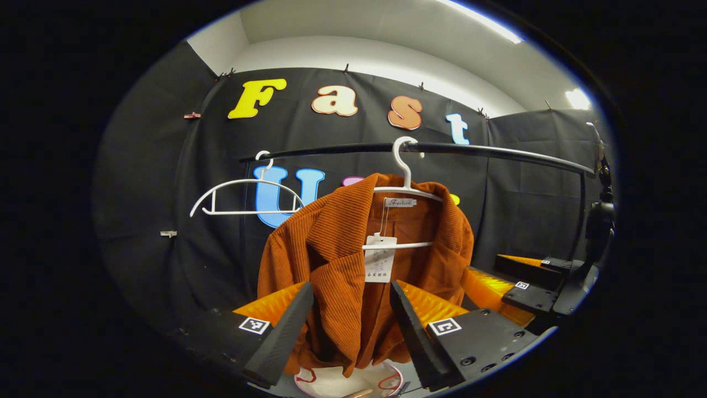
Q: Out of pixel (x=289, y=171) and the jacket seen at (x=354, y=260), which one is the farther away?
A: Pixel (x=289, y=171).
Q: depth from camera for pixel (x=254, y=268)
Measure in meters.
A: 0.729 m.
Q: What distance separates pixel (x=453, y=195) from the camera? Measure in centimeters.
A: 86.4 cm.
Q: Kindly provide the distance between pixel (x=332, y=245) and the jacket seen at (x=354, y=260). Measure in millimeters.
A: 35 mm.
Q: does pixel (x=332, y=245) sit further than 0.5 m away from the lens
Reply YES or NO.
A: NO.
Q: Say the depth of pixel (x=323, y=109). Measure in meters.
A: 0.778 m.
